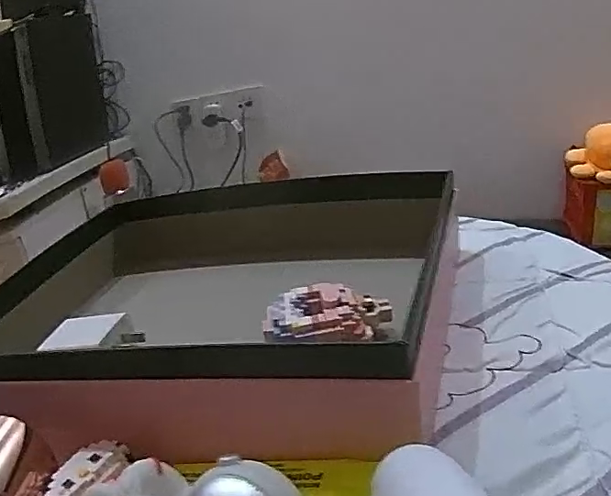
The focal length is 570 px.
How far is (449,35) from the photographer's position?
4.030 ft

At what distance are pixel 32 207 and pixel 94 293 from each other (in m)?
0.796

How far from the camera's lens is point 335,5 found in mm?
1263

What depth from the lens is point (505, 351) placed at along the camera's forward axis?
0.845 ft

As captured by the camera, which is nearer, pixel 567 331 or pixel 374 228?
pixel 567 331

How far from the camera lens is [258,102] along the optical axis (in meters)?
1.390

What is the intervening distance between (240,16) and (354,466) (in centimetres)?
132.3

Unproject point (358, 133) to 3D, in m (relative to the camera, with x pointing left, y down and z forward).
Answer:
(-0.116, -0.280, 1.362)

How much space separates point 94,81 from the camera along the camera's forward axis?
4.431 feet

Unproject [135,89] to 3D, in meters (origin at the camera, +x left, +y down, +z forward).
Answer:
(0.465, -0.442, 1.443)

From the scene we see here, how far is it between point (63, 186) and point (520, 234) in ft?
3.513

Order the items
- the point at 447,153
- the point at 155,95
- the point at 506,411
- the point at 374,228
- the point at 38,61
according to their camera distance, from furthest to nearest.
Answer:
the point at 155,95, the point at 447,153, the point at 38,61, the point at 374,228, the point at 506,411

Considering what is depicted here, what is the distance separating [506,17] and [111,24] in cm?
98.1

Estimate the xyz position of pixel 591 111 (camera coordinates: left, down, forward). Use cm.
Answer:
(-64.2, -36.0, 120.5)

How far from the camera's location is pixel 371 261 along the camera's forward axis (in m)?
0.382

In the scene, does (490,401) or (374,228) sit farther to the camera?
(374,228)

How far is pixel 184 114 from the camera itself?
1432mm

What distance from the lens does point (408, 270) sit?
1.186 feet

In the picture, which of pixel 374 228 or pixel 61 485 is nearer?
pixel 61 485

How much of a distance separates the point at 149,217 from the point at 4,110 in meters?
0.974

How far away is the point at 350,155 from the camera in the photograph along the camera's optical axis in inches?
54.63

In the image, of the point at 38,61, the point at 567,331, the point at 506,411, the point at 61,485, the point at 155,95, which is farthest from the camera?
the point at 155,95

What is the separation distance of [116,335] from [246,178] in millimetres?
1177
